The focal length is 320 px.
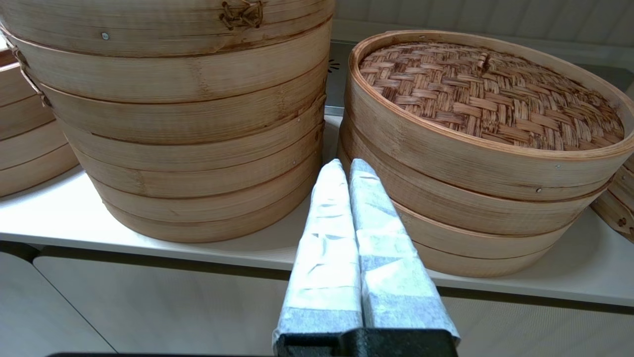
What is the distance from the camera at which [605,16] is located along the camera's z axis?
67.8 cm

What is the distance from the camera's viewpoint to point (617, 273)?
1.115ft

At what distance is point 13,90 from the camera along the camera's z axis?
0.315 metres

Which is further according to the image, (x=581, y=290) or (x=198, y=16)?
(x=581, y=290)

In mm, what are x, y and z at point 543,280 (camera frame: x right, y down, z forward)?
(235, 105, 328)

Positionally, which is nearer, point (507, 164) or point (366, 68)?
point (507, 164)

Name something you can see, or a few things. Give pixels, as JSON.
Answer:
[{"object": "lid", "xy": [491, 93]}]

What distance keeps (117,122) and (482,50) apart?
1.270 ft

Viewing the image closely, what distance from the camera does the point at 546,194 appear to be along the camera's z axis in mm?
245

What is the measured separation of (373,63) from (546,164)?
0.194 meters

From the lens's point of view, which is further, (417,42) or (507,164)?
(417,42)

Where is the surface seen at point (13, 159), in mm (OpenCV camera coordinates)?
(-325, -22, 335)

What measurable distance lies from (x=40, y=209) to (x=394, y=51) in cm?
43.1

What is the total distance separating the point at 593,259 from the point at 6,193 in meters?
0.655

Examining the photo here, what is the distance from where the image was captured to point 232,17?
188 mm

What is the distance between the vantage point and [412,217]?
288 mm

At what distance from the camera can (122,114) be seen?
21.2 cm

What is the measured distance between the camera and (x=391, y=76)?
317mm
